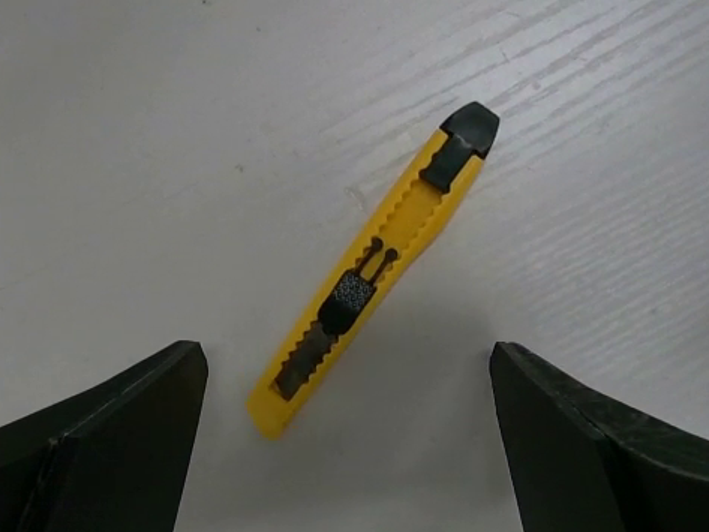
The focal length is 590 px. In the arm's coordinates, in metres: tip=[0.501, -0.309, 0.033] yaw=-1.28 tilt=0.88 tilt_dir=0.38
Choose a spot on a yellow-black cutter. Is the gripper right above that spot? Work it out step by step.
Yellow-black cutter: pixel (418, 206)
Spot straight below the gripper: (349, 350)
Gap right in the picture ≈ 0.018 m
Gap up in the picture ≈ 0.037 m
Picture right, in the arm's axes = (cos(yaw), sin(yaw)) = (cos(-1.28), sin(-1.28)) = (0.287, -0.958)
Picture up, in the arm's axes = (-sin(yaw), cos(yaw)) = (0.958, 0.287)
Move = gap right × picture right + gap up × picture up = 0.018 × (0.287, -0.958) + 0.037 × (0.958, 0.287) = (0.041, -0.007) m
Goal = tip + move = (0.501, -0.309) + (0.041, -0.007) = (0.542, -0.316) m
Length of the move = √(0.041² + (-0.007)²) = 0.042 m
Lined up (within 0.02 m)? 0.042 ≥ 0.02, so no
